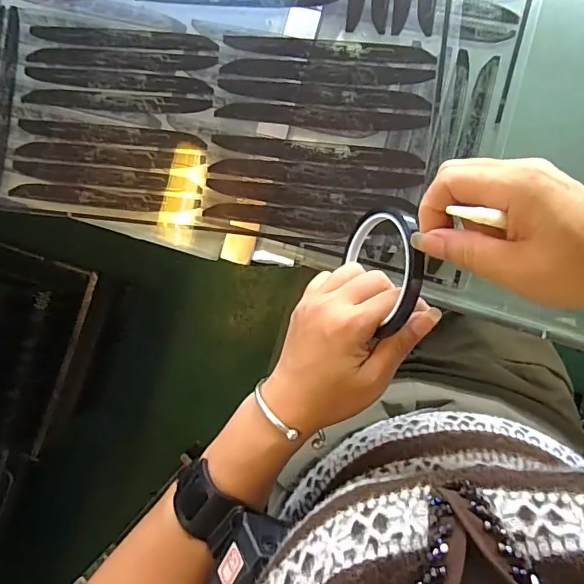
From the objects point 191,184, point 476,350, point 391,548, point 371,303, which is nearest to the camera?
point 391,548

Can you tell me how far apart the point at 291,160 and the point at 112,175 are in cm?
17.8

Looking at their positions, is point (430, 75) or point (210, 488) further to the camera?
point (430, 75)

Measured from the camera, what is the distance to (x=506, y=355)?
1.632 ft

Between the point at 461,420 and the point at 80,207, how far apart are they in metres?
0.400

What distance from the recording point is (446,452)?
34.0cm

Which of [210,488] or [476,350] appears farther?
[476,350]

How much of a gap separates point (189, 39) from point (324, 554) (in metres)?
0.438

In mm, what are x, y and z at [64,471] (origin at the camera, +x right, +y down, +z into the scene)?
(-539, 422, 1173)

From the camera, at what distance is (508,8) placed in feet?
1.233

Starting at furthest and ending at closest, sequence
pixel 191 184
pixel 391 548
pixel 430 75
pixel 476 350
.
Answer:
pixel 476 350 > pixel 191 184 > pixel 430 75 > pixel 391 548

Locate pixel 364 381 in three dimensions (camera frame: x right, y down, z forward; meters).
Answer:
(0.048, 0.057, 0.299)

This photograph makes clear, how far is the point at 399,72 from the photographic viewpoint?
397 millimetres

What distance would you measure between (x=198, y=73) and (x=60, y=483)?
109.7 centimetres

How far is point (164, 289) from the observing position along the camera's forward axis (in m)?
1.340

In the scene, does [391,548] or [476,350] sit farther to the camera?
[476,350]

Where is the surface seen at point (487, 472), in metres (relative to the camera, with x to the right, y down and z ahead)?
(0.103, 0.093, 0.243)

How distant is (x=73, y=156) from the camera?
46.2 cm

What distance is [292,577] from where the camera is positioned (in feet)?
0.748

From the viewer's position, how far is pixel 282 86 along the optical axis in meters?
0.416

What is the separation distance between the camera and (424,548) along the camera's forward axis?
0.709 feet

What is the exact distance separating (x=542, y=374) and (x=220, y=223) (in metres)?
0.375

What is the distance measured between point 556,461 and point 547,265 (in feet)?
0.670
